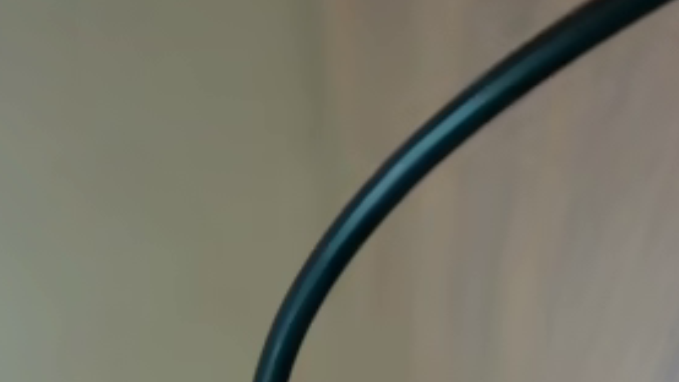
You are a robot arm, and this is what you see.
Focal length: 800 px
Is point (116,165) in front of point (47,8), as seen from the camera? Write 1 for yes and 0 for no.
0
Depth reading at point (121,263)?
58.7 cm.
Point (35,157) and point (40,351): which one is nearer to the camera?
Point (35,157).
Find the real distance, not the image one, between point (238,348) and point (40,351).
17.0 cm.
